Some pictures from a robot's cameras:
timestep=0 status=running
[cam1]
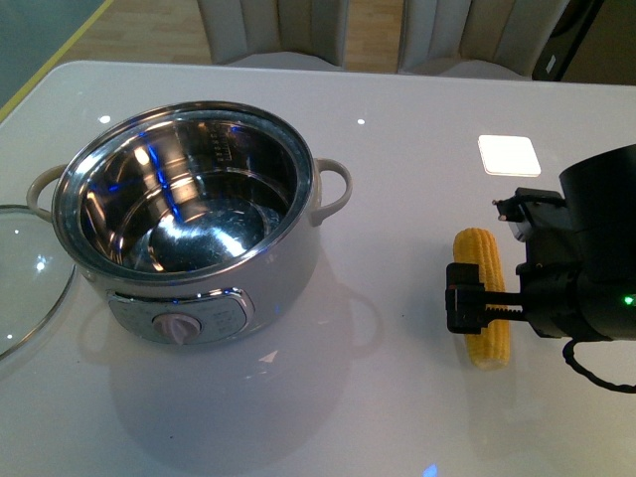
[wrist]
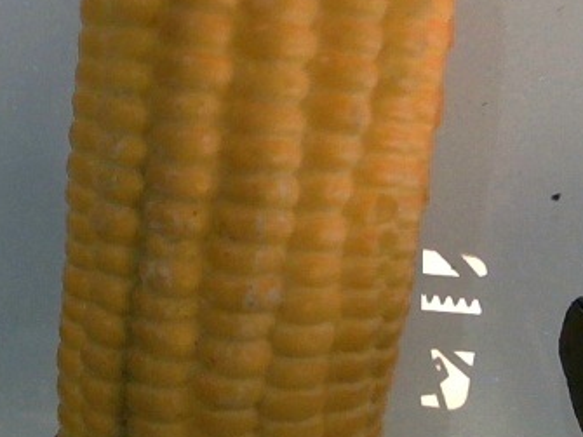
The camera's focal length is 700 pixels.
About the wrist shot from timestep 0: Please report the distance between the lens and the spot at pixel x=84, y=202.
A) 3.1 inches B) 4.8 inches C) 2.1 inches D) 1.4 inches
A
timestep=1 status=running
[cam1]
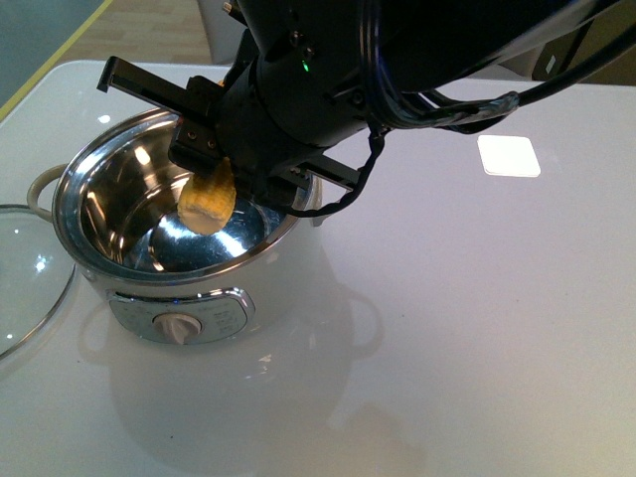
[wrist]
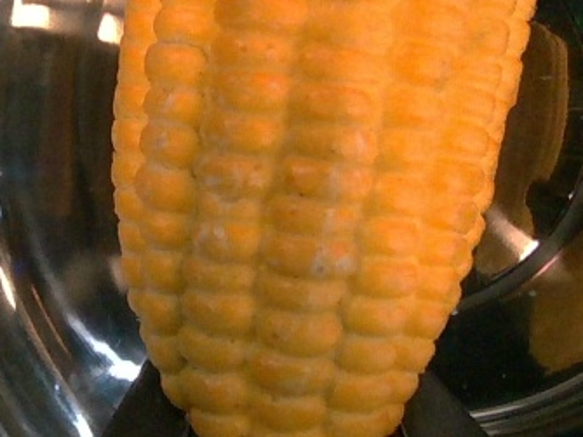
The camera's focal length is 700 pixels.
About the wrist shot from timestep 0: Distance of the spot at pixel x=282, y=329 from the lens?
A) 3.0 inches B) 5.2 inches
A
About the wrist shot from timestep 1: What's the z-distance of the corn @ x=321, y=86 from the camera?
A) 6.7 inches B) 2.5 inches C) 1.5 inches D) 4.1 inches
B
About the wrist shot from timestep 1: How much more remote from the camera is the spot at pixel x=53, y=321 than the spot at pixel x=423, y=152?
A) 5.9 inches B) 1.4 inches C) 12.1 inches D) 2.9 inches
A
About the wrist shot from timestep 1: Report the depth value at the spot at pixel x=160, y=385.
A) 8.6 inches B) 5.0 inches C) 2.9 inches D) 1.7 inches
C
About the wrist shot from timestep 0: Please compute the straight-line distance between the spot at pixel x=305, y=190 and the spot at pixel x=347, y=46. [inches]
0.6 inches
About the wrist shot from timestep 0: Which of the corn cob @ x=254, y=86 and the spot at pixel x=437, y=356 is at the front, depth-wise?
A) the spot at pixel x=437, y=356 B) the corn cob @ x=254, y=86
B
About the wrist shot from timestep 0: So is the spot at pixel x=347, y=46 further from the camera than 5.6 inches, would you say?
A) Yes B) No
B
